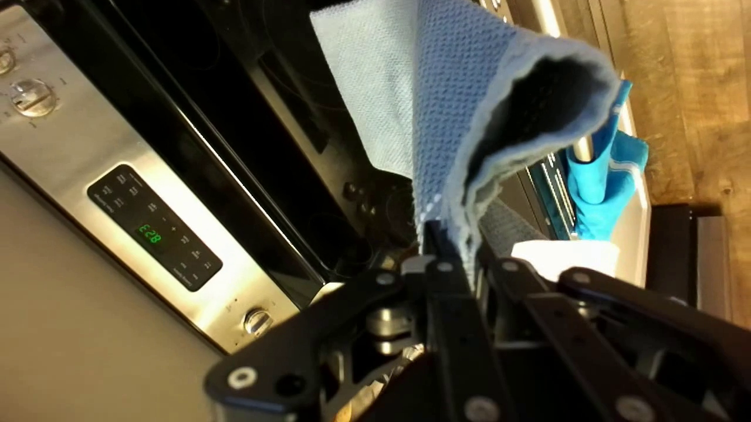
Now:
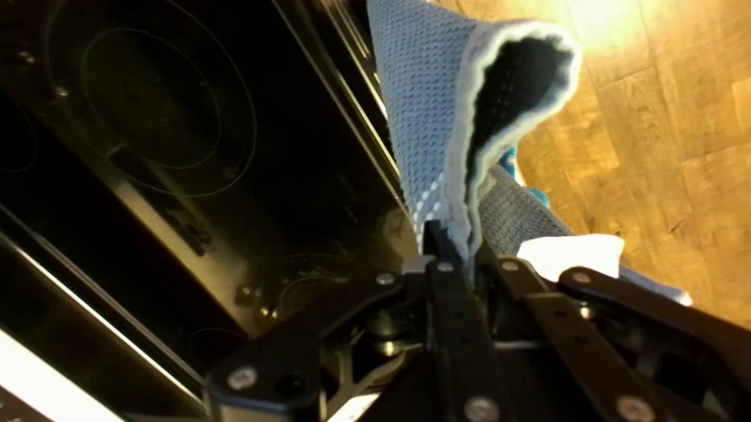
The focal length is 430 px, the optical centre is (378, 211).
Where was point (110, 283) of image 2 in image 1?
[253, 166]
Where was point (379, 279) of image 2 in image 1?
on the gripper
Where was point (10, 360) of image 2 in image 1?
[193, 211]
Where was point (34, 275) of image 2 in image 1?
[204, 151]
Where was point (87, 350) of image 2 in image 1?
[236, 213]
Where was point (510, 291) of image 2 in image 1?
on the gripper
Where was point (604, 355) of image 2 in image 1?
on the gripper
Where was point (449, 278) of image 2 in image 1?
on the gripper
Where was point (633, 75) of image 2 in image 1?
out of view
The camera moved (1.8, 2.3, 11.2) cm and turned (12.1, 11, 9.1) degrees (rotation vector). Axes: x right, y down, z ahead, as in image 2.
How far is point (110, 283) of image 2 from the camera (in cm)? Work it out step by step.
Same point in image 1: (253, 166)
Lens distortion: small
Without the rotation = (253, 166) rotated by (-12.1, -11, -9.1) degrees = (157, 286)
Shift in x = 157 − 110 = 47 px
Pixels from centre = 157 − 378 = -221 px
Depth = (focal length × move right − pixels from centre × move ahead) ÷ shift = (430 × 1.8 − (-221) × 11.2) ÷ 47 = (774 − (-2475.2)) ÷ 47 = 3249.2 ÷ 47 = 69.1 cm
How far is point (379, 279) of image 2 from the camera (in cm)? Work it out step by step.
Same point in image 1: it moves with the camera, so can't triangulate
Depth ≈ 12.2 cm
